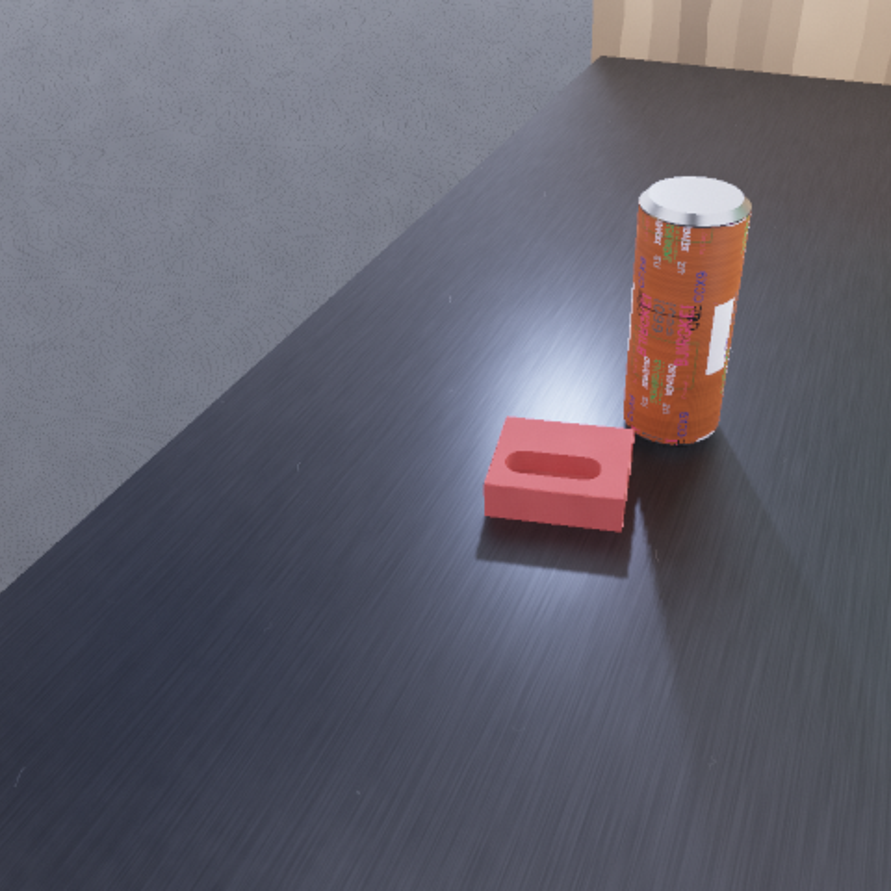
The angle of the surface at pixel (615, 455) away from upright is 90 degrees.
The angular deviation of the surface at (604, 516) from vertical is 0 degrees.
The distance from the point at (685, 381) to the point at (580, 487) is 0.081 meters.
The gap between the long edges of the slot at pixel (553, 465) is 0.018 meters.
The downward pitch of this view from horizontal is 38 degrees.
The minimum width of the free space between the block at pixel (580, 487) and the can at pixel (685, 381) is 0.015 meters.
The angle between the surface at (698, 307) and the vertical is 0 degrees.
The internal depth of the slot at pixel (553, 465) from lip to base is 0.012 meters.
